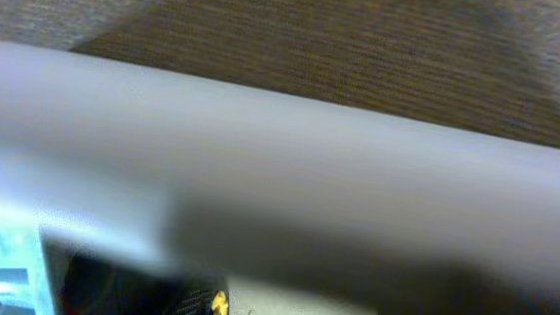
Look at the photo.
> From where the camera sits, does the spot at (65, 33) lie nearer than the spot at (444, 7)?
no
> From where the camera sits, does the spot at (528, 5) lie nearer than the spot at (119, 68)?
yes
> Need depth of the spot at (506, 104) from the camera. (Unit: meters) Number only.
0.101
